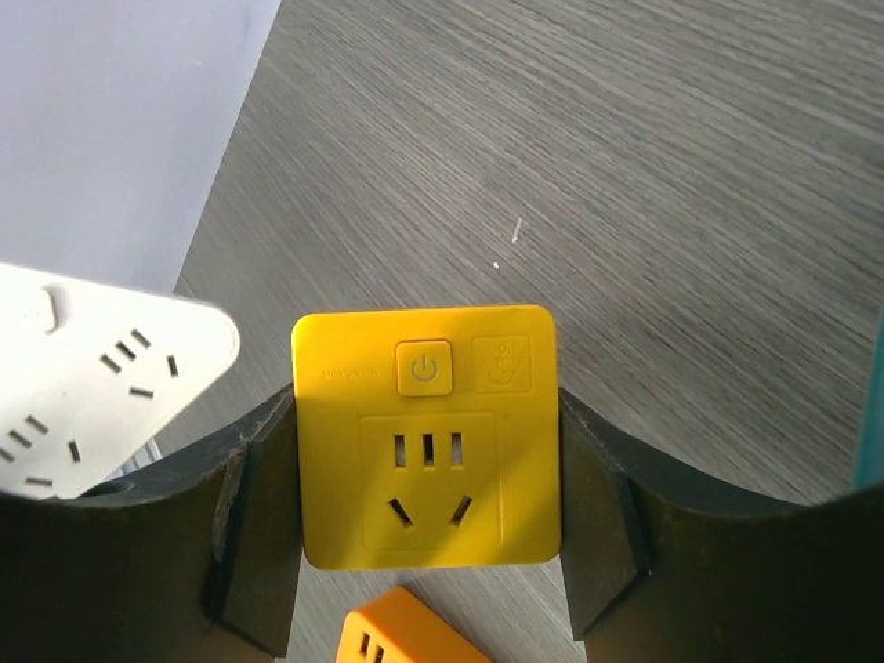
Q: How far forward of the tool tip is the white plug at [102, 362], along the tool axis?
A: 1.0 inches in the pointing direction.
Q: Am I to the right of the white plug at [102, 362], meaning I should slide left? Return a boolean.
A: True
